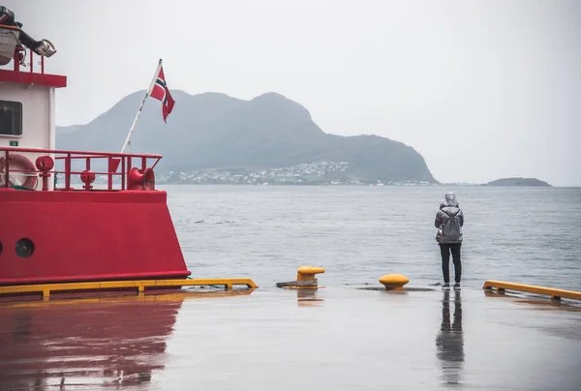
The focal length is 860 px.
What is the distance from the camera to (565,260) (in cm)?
4862

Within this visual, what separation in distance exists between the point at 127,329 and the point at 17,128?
6.71m

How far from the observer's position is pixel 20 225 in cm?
1458

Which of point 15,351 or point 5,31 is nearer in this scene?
point 15,351

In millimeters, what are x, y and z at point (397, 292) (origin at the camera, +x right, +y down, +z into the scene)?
(2156, 1960, 17234)

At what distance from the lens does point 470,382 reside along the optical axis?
823 cm

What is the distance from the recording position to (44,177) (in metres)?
15.2

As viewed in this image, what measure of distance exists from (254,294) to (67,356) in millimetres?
7297

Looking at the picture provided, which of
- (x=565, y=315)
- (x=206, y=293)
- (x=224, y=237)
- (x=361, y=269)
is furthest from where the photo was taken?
(x=224, y=237)

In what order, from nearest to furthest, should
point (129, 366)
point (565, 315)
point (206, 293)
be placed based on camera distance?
point (129, 366)
point (565, 315)
point (206, 293)

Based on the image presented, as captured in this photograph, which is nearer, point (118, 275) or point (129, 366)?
point (129, 366)

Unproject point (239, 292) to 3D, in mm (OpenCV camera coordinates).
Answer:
(-1000, 1914, 16828)

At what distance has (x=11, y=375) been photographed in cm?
823

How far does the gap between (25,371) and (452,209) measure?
11.4 meters

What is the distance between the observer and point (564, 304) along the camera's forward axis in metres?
15.4

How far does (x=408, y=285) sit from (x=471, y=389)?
10.9 meters

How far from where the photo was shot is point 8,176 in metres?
14.5

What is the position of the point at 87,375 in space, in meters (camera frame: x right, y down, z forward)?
(-1.99, 1.76, 8.41)

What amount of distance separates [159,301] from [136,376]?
6.21m

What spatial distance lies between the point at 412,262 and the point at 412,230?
100ft

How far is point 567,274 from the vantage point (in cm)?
4128

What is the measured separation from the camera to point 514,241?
6519cm

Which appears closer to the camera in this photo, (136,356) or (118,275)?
(136,356)
